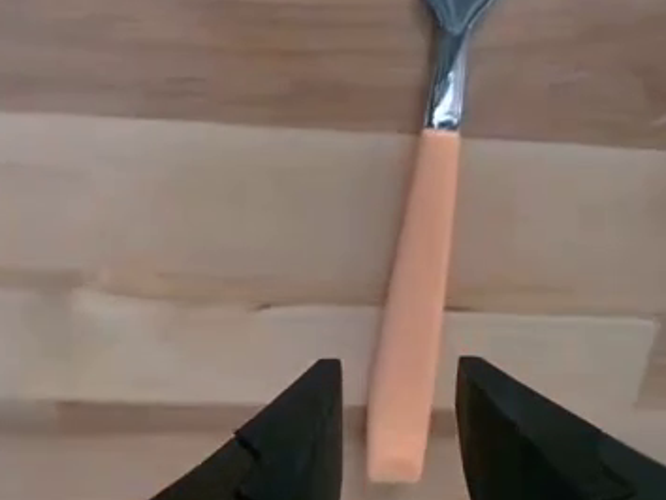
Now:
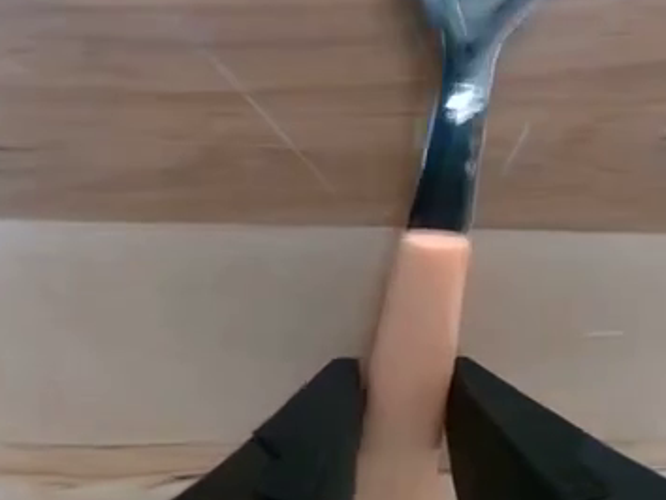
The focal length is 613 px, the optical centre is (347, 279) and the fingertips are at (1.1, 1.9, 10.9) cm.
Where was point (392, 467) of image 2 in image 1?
[412, 319]
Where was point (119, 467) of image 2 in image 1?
[228, 295]
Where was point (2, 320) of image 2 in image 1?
[171, 189]
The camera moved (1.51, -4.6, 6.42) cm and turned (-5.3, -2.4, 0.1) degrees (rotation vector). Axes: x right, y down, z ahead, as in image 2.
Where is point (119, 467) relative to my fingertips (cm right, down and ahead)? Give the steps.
In image 1: (228, 295)
Lens distortion: small
With the camera's turn undone = (228, 295) rotated by (5.3, 2.4, -0.1) degrees = (254, 238)
Shift in y = 238 - 467 = -229 px
Pixels from centre = 238 - 279 = -41 px
Depth = (focal length · move down - pixels from centre · move ahead) / shift = (613 · (-4.6) - (-41) · 6.42) / (-229) = (-2819.8 - (-263.22)) / (-229) = -2556.58 / (-229) = 11.2 cm
Right of the camera = (x - centre x) · depth / focal length = (119 - 347) · 11.2 / 613 = -4.2 cm
Down from the camera = (y - centre y) · depth / focal length = (467 - 279) · 11.2 / 613 = 3.4 cm
Offset = (right, down, depth) - fingertips = (-4.2, 3.4, 11.2) - (1.1, 1.9, 10.9) = (-5.3, 1.5, 0.3) cm
Would closing now pinch that exact spot? no
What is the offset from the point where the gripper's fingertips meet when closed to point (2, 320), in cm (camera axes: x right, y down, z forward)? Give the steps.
In image 1: (171, 189)
Lens distortion: small
With the camera's turn undone = (171, 189) rotated by (5.3, 2.4, -0.1) degrees = (195, 132)
Shift in x = 195 - 2 = 193 px
Pixels from centre = 195 - 347 = -152 px
Depth = (focal length · move right - pixels from centre · move ahead) / shift = (613 · 1.51 - (-152) · 6.42) / 193 = (925.63 - (-975.84)) / 193 = 1901.47 / 193 = 9.9 cm
Right of the camera = (x - centre x) · depth / focal length = (2 - 347) · 9.9 / 613 = -5.6 cm
Down from the camera = (y - centre y) · depth / focal length = (320 - 279) · 9.9 / 613 = 0.7 cm
Offset = (right, down, depth) - fingertips = (-5.6, 0.7, 9.9) - (1.1, 1.9, 10.9) = (-6.7, -1.2, -1.0) cm
Would closing now pinch that exact spot? no
